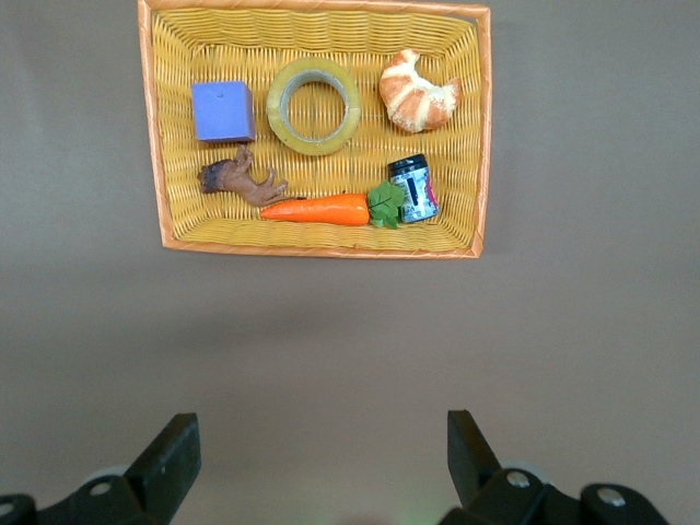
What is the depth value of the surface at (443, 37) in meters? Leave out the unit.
0.495
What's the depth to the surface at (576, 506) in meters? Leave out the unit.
0.099
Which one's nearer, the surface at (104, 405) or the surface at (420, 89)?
surface at (420, 89)
